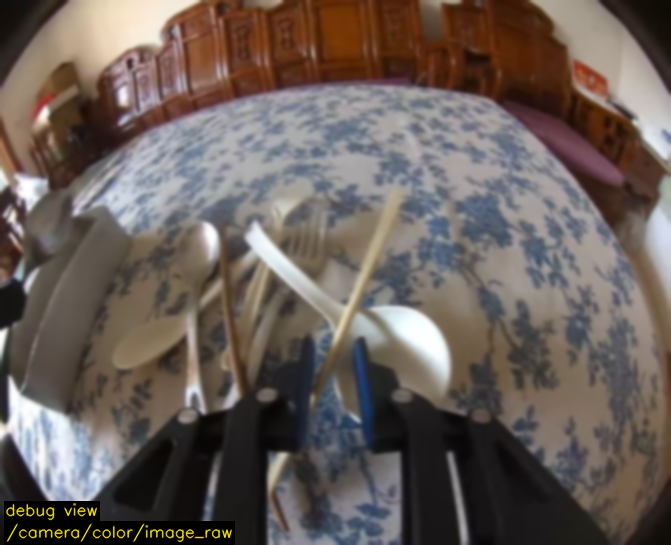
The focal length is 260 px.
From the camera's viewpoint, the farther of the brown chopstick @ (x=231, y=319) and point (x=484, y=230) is point (x=484, y=230).
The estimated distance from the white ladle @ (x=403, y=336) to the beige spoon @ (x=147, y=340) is 15.4cm.
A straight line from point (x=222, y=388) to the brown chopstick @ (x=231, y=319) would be 4.1cm long.
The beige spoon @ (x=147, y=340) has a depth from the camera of 13.1cm.
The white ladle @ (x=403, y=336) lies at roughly 12.4cm from the camera.
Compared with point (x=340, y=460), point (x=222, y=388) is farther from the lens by 2.5cm.
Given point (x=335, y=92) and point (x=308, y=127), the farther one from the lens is point (x=335, y=92).
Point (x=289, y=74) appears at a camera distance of 87.9cm.
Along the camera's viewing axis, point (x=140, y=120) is 101.0cm out.
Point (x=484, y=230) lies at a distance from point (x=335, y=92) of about 43.1cm.
